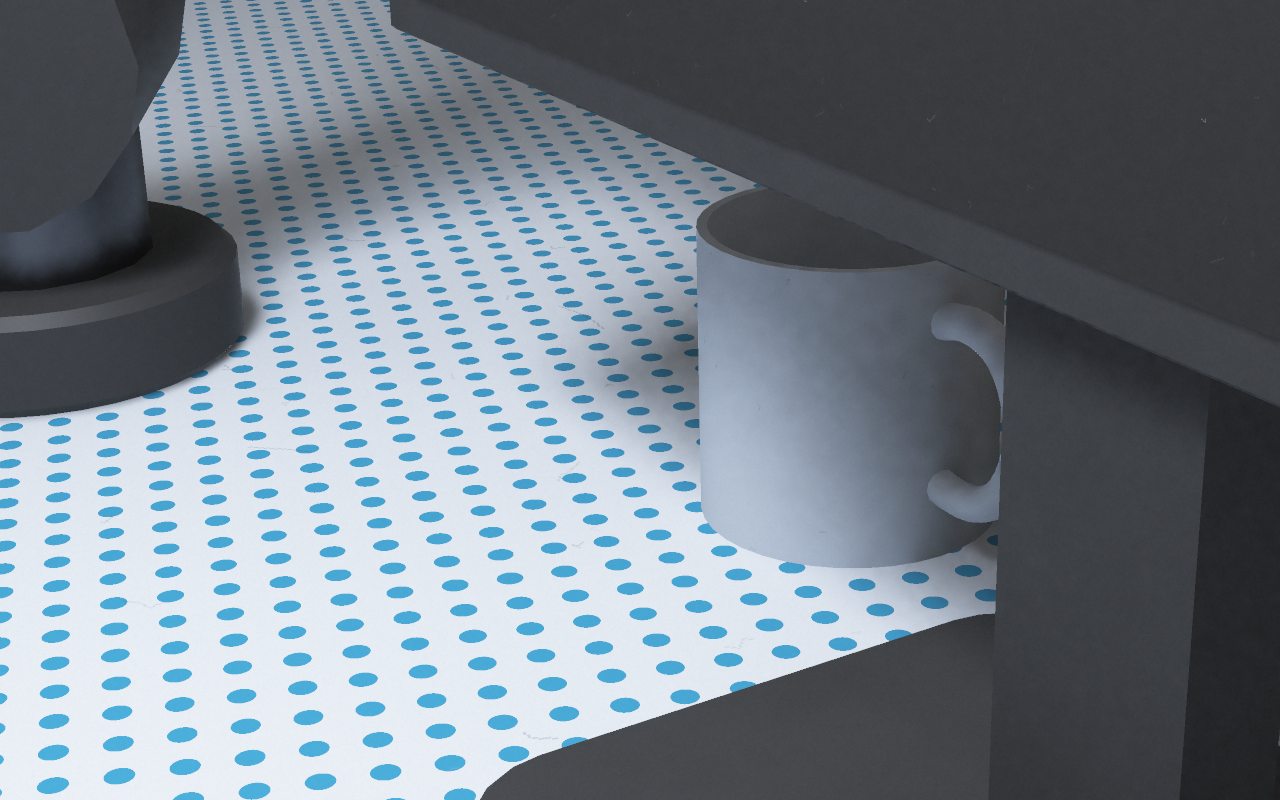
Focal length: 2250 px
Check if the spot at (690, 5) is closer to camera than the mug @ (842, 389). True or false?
True.
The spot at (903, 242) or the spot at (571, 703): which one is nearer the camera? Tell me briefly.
Should be the spot at (903, 242).
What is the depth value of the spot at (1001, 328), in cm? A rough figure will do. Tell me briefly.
Estimated at 58 centimetres.
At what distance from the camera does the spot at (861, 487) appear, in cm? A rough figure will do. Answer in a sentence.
That's 61 centimetres.
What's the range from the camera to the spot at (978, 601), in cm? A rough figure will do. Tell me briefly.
Looks like 60 centimetres.
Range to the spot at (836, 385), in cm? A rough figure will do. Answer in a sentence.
The depth is 60 centimetres.
